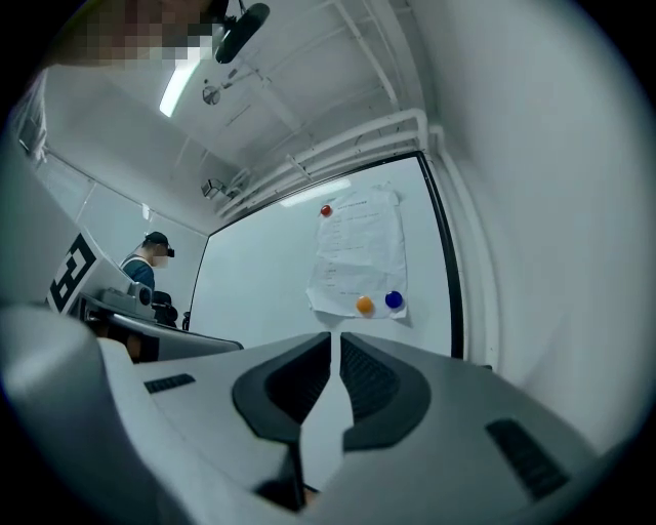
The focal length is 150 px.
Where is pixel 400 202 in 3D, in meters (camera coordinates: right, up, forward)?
(0.152, 0.126, 0.311)

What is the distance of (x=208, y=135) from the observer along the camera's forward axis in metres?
1.83

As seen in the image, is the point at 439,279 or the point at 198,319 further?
the point at 198,319

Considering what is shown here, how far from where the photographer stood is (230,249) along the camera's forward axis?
62.7 cm

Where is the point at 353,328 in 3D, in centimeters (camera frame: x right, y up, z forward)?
(4.2, -13.0, 27.7)

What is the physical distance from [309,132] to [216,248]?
2193mm

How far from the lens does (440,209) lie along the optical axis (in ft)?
0.86

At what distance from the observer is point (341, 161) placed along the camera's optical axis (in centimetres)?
159.3

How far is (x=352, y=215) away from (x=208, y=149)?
11.499 feet

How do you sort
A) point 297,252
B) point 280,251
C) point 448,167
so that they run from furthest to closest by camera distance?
point 448,167 > point 280,251 > point 297,252

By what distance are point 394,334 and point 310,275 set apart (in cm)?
22.0

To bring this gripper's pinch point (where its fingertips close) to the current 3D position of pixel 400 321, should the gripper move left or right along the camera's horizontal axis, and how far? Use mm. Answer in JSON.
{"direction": "right", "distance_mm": 126}

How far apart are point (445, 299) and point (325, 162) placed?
1.83m

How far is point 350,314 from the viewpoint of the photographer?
289 mm

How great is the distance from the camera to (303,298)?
35.2 centimetres

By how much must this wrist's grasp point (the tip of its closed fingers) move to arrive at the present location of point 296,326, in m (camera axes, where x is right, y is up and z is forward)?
(-0.071, -0.100, 0.229)

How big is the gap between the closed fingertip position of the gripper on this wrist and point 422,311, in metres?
0.20

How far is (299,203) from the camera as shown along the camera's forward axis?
480mm

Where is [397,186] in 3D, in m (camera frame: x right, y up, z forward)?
(0.155, 0.174, 0.327)

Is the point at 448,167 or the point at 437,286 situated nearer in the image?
the point at 437,286

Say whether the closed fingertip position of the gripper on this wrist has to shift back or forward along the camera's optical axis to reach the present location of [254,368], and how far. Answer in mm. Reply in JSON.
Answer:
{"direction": "back", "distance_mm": 53}

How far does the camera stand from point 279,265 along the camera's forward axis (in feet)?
1.41

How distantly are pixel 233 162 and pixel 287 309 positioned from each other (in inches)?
134.55

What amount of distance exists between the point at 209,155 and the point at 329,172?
284.3cm

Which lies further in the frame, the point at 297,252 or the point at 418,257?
the point at 297,252

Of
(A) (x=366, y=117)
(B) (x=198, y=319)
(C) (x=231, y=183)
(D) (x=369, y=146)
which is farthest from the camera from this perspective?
(C) (x=231, y=183)

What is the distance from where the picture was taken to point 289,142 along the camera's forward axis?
6.753 feet
